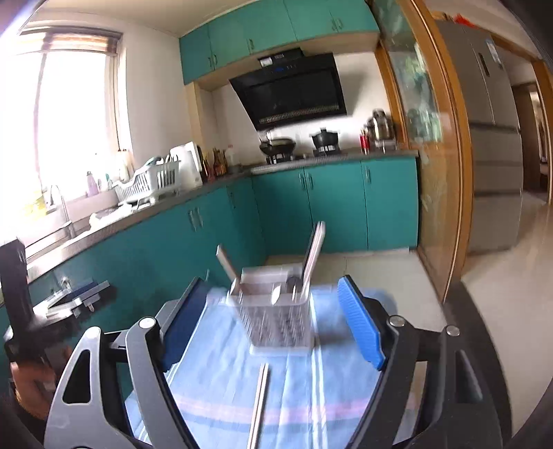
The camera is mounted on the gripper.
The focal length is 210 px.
**does the spoon near column 276, row 293 sit further than 3 feet away from the lens
a: Yes
b: No**
b: No

**does the white dish rack near column 149, row 182 sit further than 4 feet away from the lens
a: Yes
b: No**
b: No

**does the black hood near column 294, row 93 sit further than 3 feet away from the lens
a: Yes
b: No**
a: Yes

**does the pot near column 325, row 139 sit further than 6.4 feet away from the lens
a: No
b: Yes**
a: No

**does the wok near column 276, row 144 sit further than 2 feet away from the lens
a: No
b: Yes**
b: Yes

**does the utensil holder near column 276, row 317 sit further than 2 feet away from the lens
a: Yes
b: No**
b: No

**what depth is the spot at pixel column 179, row 94 at
a: 3 feet
b: 5 feet
c: 1 foot
d: 2 feet**
b: 5 feet

**Distance of the pot near column 325, row 139 relative to the spoon near column 276, row 293?
a: 11 feet
b: 17 feet
c: 7 feet
d: 5 feet**
d: 5 feet

